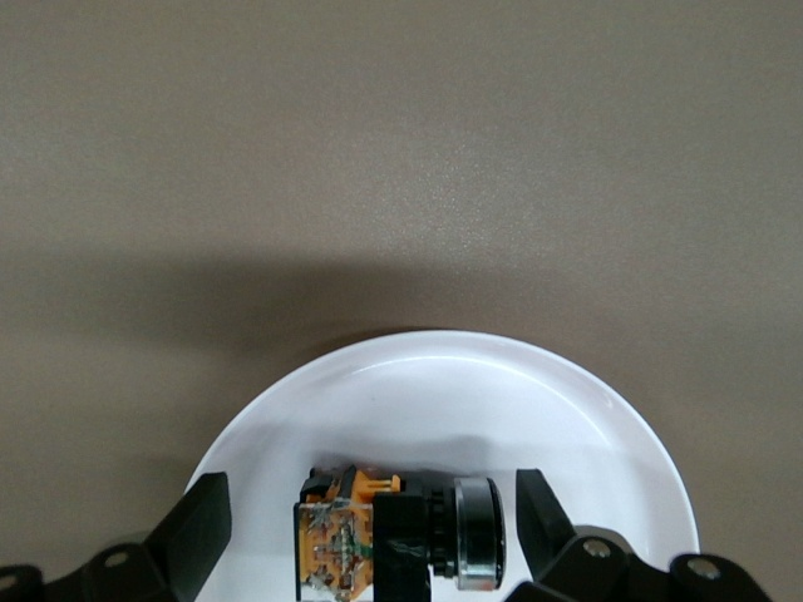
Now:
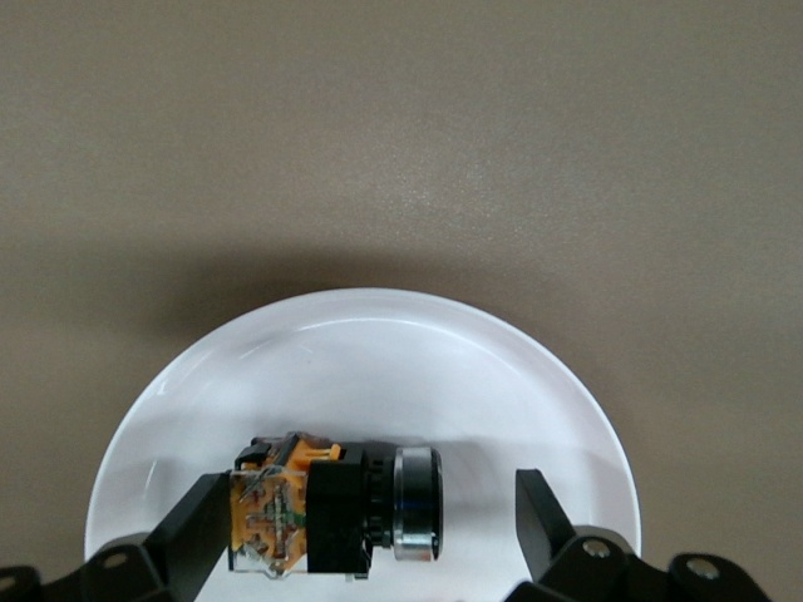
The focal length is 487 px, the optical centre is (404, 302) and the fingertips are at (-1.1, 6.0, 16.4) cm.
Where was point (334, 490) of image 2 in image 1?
[399, 522]
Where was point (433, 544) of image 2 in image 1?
[497, 575]
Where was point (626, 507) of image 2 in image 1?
[682, 515]
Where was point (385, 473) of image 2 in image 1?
[447, 504]
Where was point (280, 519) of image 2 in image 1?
[346, 551]
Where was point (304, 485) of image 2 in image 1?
[370, 518]
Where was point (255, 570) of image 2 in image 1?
[321, 600]
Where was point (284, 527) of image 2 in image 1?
[350, 558]
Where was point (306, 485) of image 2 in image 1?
[373, 518]
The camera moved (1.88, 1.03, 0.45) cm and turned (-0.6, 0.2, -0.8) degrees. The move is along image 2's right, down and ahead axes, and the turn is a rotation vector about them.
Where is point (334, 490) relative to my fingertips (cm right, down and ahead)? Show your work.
Match in image 1: (399, 522)
Lens distortion: small
Corrected for the turn = (399, 522) rotated by (0.6, -0.2, 0.8) degrees = (394, 516)
Parallax in x = 394 - 334 = 60 px
Pixels from centre = 394 - 404 = -10 px
Depth = (focal length · move right - pixels from centre · move ahead) / parallax = (487 · 1.88 - (-10) · 0.45) / 60 = (915.56 - (-4.5)) / 60 = 920.06 / 60 = 15.3 cm
Right of the camera = (x - centre x) · depth / focal length = (334 - 404) · 15.3 / 487 = -2.2 cm
Down from the camera = (y - centre y) · depth / focal length = (490 - 302) · 15.3 / 487 = 5.9 cm
Offset = (right, down, depth) - fingertips = (-2.2, 5.9, 15.3) - (-1.1, 6.0, 16.4) = (-1.1, -0.1, -1.1) cm
Would closing now pinch that exact spot? yes
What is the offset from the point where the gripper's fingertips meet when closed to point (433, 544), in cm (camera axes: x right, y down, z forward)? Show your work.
Match in image 1: (497, 575)
Lens distortion: small
Corrected for the turn = (497, 575) rotated by (0.6, -0.2, 0.8) degrees = (491, 569)
Parallax in x = 491 - 433 = 58 px
Pixels from centre = 491 - 404 = 87 px
Depth = (focal length · move right - pixels from centre · move ahead) / parallax = (487 · 1.88 - 87 · 0.45) / 58 = (915.56 - 39.15) / 58 = 876.41 / 58 = 15.1 cm
Right of the camera = (x - centre x) · depth / focal length = (433 - 404) · 15.1 / 487 = 0.9 cm
Down from the camera = (y - centre y) · depth / focal length = (544 - 302) · 15.1 / 487 = 7.5 cm
Offset = (right, down, depth) - fingertips = (0.9, 7.5, 15.1) - (-1.1, 6.0, 16.4) = (2.0, 1.5, -1.3) cm
Would closing now pinch that exact spot? maybe
